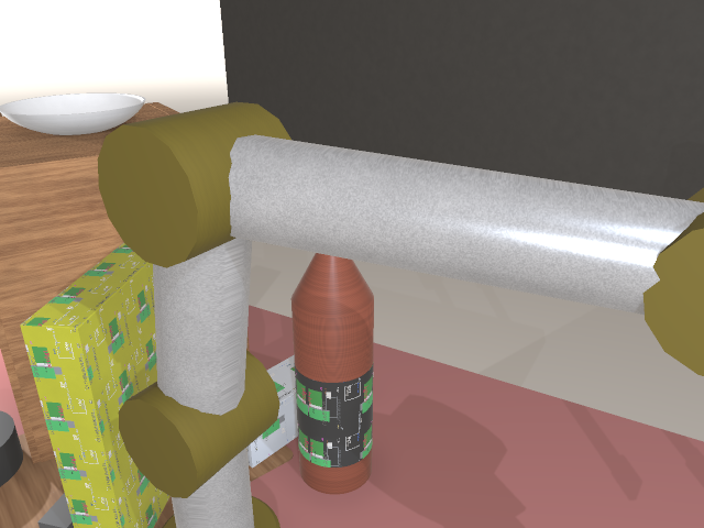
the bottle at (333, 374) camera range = 62.1 cm
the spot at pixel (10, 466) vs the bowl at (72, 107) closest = The spot at pixel (10, 466)
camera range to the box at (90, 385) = 50.6 cm
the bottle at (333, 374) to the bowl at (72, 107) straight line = 53.8 cm
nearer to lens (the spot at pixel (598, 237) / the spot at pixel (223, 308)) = The spot at pixel (598, 237)
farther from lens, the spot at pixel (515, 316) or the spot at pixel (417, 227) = The spot at pixel (515, 316)
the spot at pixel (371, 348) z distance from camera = 64.1 cm
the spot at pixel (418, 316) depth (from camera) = 285.2 cm
